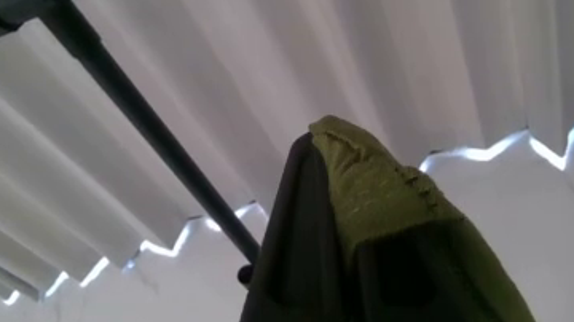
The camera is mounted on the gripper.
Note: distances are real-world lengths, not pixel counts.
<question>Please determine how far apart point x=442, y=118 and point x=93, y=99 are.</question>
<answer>That's roughly 0.92m.</answer>
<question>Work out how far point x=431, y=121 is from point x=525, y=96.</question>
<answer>The distance is about 0.24m.</answer>
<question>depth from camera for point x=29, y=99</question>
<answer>1.27m.</answer>
